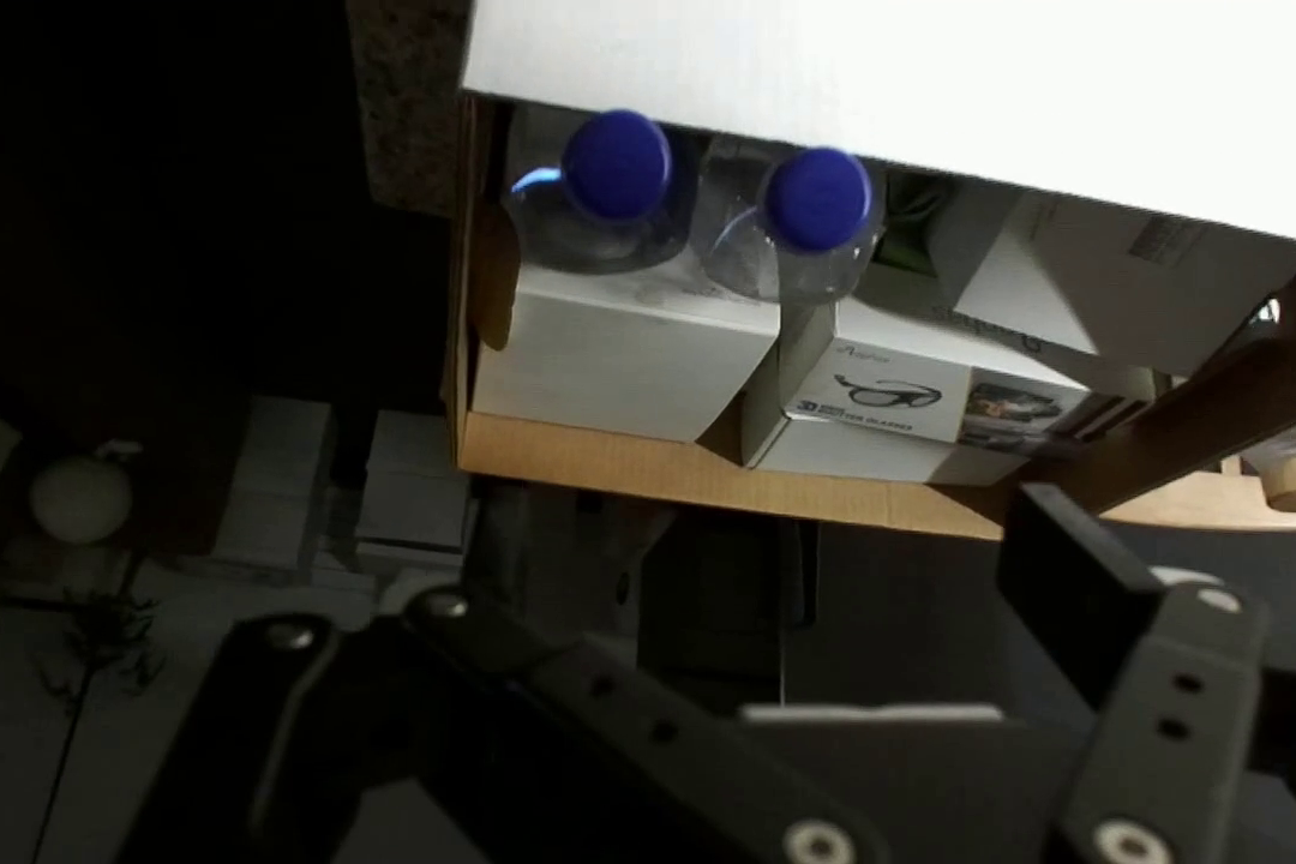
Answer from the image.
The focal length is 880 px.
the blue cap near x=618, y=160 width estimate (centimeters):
3
